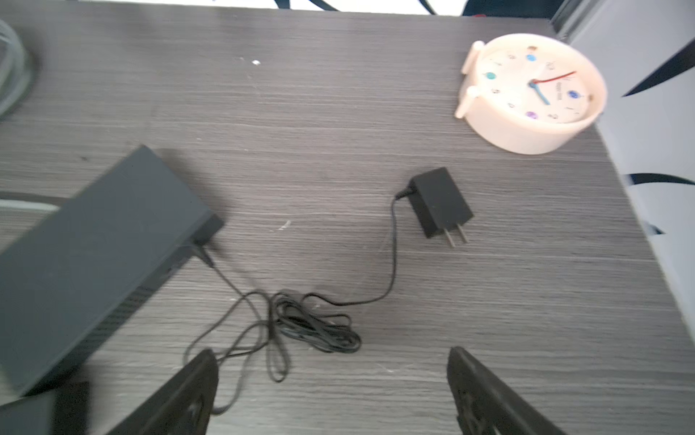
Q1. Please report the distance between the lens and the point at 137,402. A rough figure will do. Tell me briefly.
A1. I'd estimate 17 cm.

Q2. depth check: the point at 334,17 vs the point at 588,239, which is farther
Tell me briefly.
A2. The point at 334,17, by depth.

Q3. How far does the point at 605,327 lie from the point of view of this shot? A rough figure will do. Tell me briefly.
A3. 19 cm or so.

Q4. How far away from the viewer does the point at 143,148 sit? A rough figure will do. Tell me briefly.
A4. I'd say 23 cm.

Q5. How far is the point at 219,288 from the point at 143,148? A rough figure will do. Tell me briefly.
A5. It's about 15 cm.

